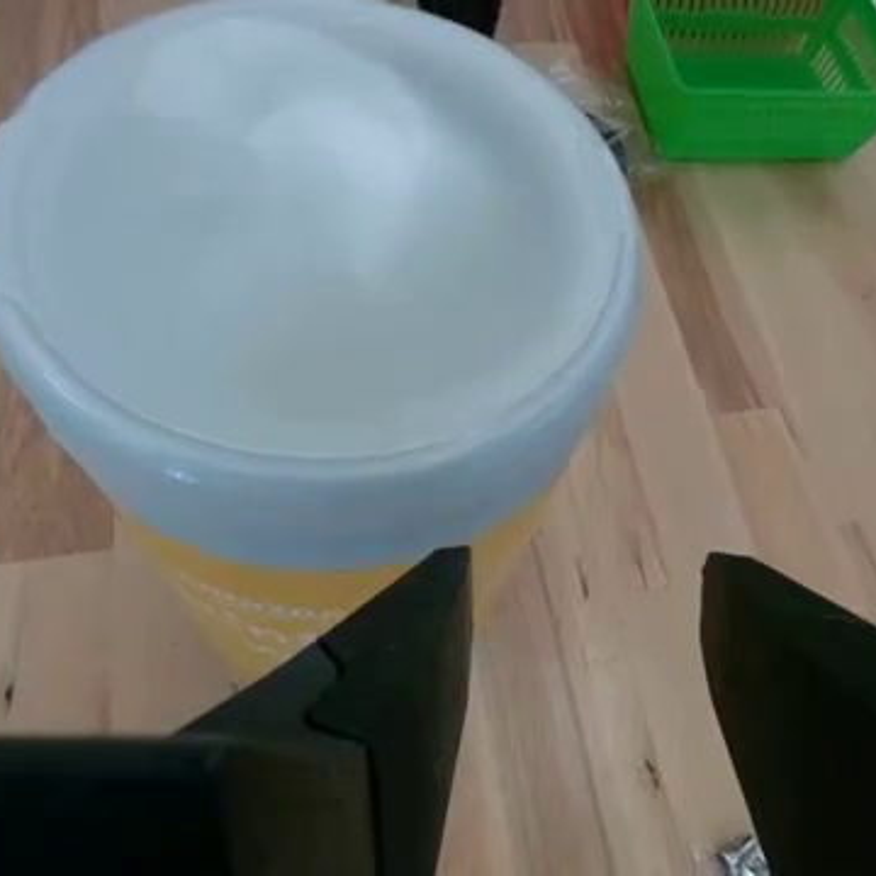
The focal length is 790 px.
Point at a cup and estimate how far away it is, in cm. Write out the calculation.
Pixel: (307, 239)
Opposite edges: (91, 473), (571, 104)
Size in pixels = √((571 − 91)² + (473 − 104)²) = 605 px
True size ≈ 10.3 cm
Distance from the camera = focal length × true size ÷ size in pixels = 790 × 10.3 ÷ 605 = 13.4 cm
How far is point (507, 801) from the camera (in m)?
0.28
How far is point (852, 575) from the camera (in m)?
0.35
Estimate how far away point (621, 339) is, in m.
0.13
